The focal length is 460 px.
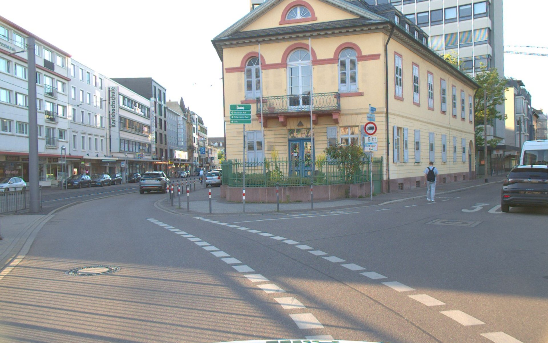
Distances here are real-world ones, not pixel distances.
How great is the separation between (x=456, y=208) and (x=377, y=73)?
1177 centimetres

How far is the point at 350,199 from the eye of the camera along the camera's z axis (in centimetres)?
2063

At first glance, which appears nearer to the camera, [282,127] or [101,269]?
[101,269]

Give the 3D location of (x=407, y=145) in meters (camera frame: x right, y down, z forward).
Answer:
(7.94, -1.35, 28.48)

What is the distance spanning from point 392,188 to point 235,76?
11218 mm

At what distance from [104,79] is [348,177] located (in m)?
58.8

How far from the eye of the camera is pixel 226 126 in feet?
92.2

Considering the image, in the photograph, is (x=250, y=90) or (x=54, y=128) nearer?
(x=250, y=90)

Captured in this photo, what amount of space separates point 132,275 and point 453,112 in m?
37.2

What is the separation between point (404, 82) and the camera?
93.0 ft

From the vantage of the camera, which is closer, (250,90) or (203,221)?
(203,221)

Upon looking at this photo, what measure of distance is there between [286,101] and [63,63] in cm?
4232

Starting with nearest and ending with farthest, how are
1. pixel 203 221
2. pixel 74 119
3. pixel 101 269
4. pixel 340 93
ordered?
pixel 101 269
pixel 203 221
pixel 340 93
pixel 74 119

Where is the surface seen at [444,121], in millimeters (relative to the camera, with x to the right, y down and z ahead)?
(13219, -3613, 36603)

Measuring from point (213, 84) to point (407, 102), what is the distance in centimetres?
1266

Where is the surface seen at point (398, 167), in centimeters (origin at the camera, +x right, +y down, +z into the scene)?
(706, -5, 2723)

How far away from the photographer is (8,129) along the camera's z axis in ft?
150

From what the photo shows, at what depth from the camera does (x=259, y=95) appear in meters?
27.4

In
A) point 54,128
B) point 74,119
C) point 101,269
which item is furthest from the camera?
point 74,119

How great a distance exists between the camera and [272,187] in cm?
1989

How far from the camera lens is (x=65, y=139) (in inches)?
2278

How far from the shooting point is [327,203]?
18.9 metres

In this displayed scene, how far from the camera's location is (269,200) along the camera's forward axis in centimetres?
1988
